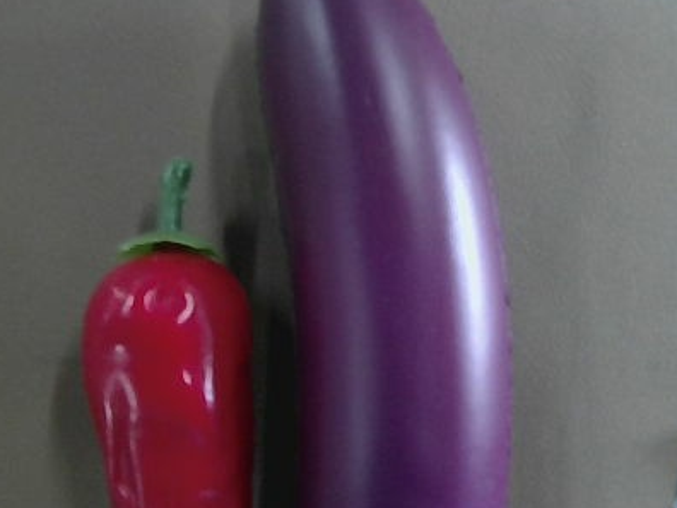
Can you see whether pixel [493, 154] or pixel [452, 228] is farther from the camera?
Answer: Pixel [493, 154]
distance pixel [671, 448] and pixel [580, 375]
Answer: 2.7 centimetres
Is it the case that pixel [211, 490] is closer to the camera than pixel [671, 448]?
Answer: Yes
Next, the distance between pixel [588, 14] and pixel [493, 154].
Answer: 4.0 centimetres
